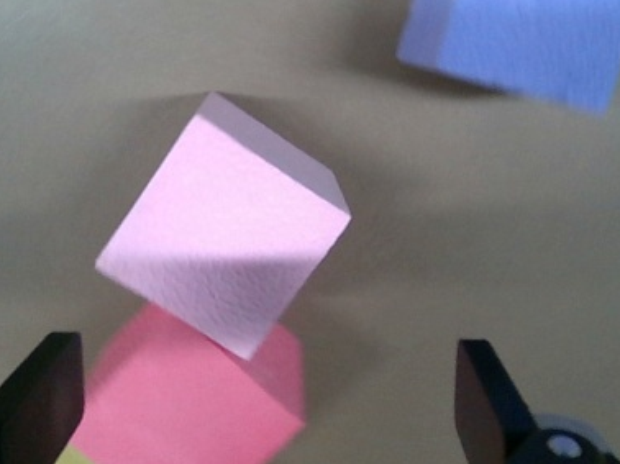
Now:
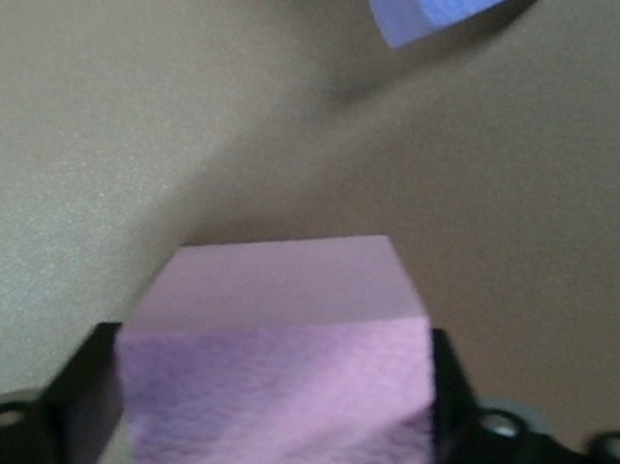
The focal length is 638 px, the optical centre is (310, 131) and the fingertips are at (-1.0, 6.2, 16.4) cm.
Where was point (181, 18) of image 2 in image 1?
out of view
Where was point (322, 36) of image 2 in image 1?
[366, 22]
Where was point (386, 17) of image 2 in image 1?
[410, 41]
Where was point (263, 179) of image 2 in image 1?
[269, 73]
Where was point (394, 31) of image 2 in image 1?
[407, 51]
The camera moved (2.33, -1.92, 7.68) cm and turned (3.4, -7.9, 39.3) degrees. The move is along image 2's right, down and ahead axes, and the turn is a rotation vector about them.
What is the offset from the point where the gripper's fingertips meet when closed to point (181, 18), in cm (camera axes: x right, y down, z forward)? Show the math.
In image 1: out of view, so can't triangulate
Depth ≈ 17.6 cm
Right of the camera = (x - centre x) × depth / focal length = (181 - 310) × 17.6 / 638 = -3.6 cm
Down from the camera = (y - centre y) × depth / focal length = (18 - 131) × 17.6 / 638 = -3.1 cm
Offset = (right, down, depth) - fingertips = (-3.6, -3.1, 17.6) - (-1.0, 6.2, 16.4) = (-2.6, -9.3, 1.2) cm
Would the fingertips close on that exact spot? no
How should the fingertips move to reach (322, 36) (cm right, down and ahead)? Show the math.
In image 1: (366, 22)
Lens distortion: small
Without the rotation = (366, 22) rotated by (-3.4, 7.9, -39.3) degrees = (378, 17)
Shift in x = 378 - 322 = 56 px
Pixels from centre = 378 - 310 = 68 px
Depth = (focal length × move right - pixels from centre × move ahead) / shift = (638 × 2.33 - 68 × 7.68) / 56 = (1486.54 - 522.24) / 56 = 964.3 / 56 = 17.2 cm
Right of the camera = (x - centre x) × depth / focal length = (322 - 310) × 17.2 / 638 = 0.3 cm
Down from the camera = (y - centre y) × depth / focal length = (36 - 131) × 17.2 / 638 = -2.6 cm
Offset = (right, down, depth) - fingertips = (0.3, -2.6, 17.2) - (-1.0, 6.2, 16.4) = (1.3, -8.8, 0.8) cm
Would the fingertips close on that exact spot? no
